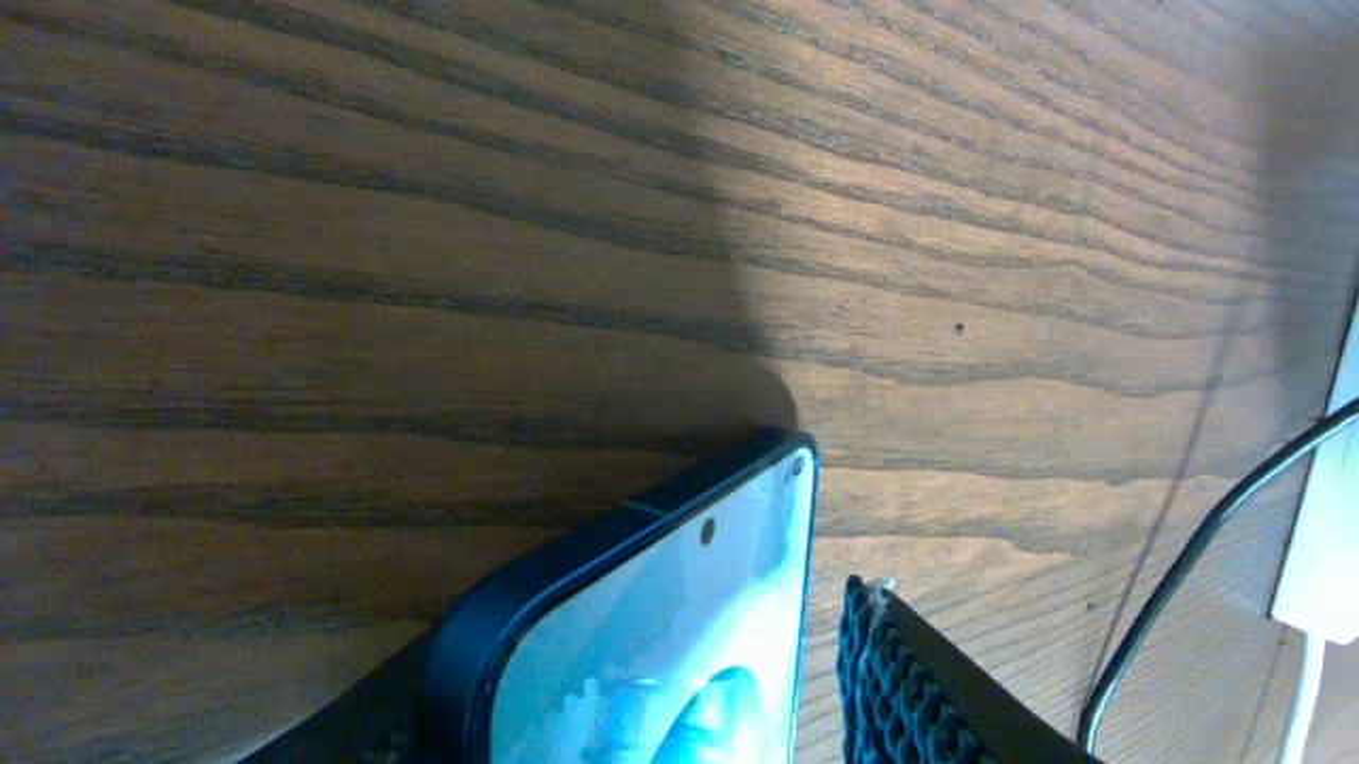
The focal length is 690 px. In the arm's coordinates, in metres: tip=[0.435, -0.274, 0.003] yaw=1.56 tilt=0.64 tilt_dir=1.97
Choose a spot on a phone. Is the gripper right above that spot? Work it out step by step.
Phone: pixel (616, 654)
Where the gripper would land: (678, 626)
Gap right in the picture ≈ -0.012 m
Gap up in the picture ≈ 0.004 m
Picture right, in the arm's axes = (cos(yaw), sin(yaw)) = (cos(1.56), sin(1.56)) = (0.011, 1.000)
Picture up, in the arm's axes = (-sin(yaw), cos(yaw)) = (-1.000, 0.011)
Move = gap right × picture right + gap up × picture up = -0.012 × (0.011, 1.000) + 0.004 × (-1.000, 0.011) = (-0.004, -0.012) m
Goal = tip + move = (0.435, -0.274) + (-0.004, -0.012) = (0.431, -0.286) m
Distance to move = √((-0.004)² + (-0.012)²) = 0.013 m
Lined up (within 0.02 m)? 0.013 < 0.02, so yes
